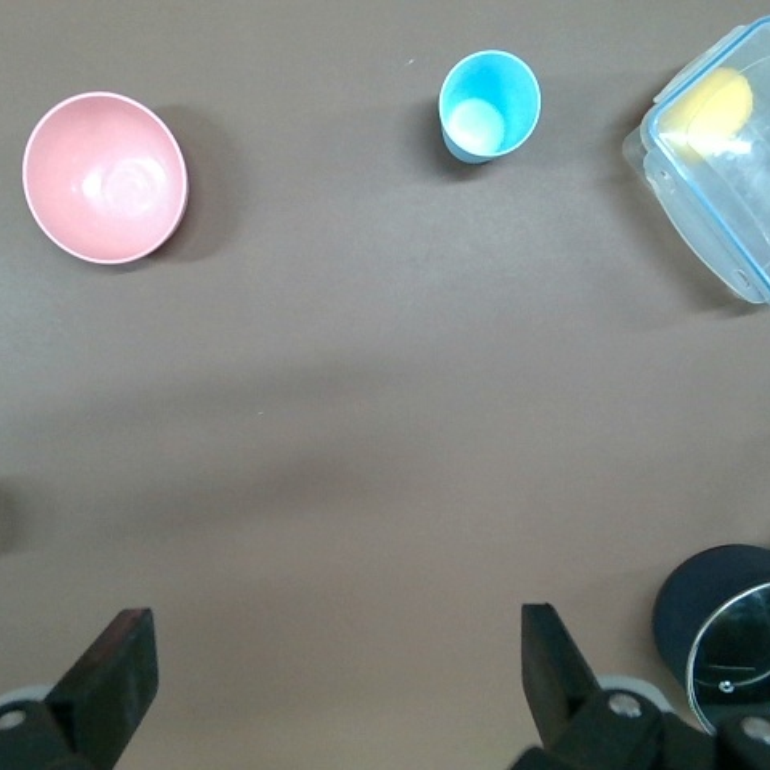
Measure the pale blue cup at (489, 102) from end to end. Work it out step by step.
Physical span ≈ 8.4 cm
Endpoints: (479, 52), (500, 155)
Span in the image = √((500 − 479)² + (155 − 52)²) = 105 px
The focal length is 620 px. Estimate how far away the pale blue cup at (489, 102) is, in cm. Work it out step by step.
Distance from the camera = focal length × physical span / span in the image = 620 × 8.4 / 105 = 49.6 cm
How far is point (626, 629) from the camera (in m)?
0.616
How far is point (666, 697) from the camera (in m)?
0.628
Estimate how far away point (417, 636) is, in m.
0.620
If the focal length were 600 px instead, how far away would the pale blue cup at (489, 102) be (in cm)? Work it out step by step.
Distance from the camera = focal length × physical span / span in the image = 600 × 8.4 / 105 = 48.0 cm
